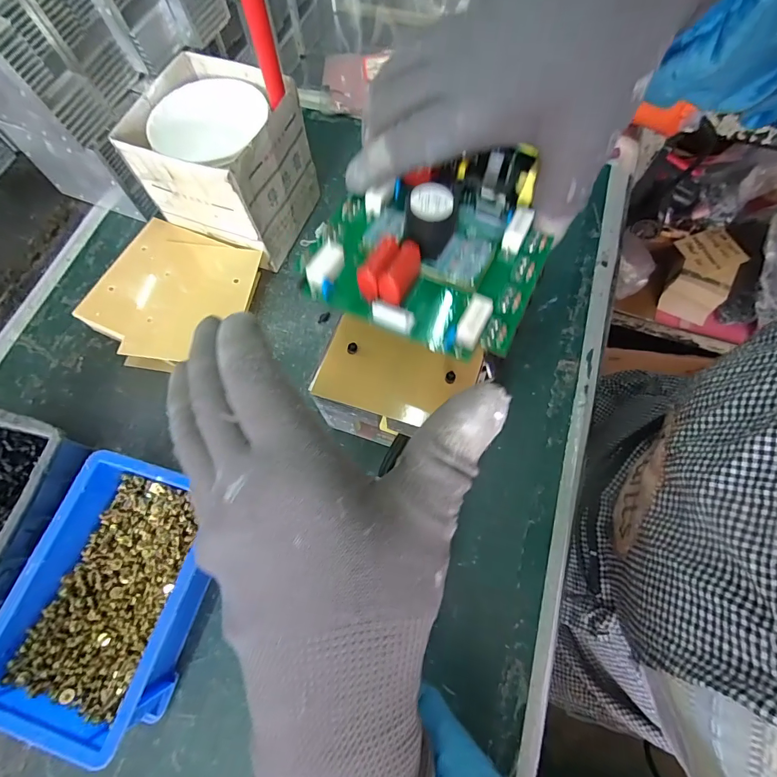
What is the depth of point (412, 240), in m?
0.18
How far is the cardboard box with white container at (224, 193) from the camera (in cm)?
34.9
